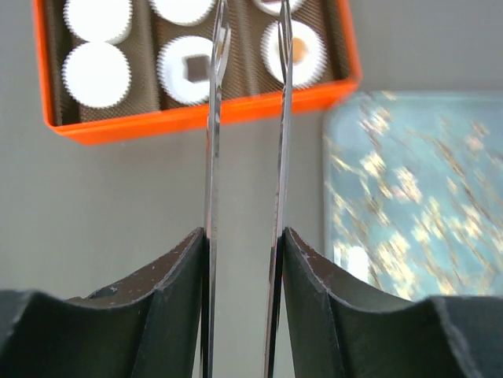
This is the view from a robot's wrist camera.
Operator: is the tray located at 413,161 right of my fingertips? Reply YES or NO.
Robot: YES.
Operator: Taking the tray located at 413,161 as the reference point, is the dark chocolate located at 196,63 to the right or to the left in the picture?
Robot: left
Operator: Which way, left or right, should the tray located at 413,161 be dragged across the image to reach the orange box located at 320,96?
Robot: left
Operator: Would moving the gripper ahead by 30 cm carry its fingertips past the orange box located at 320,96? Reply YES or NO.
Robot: YES.
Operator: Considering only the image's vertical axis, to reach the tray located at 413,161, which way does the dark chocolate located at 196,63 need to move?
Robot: down
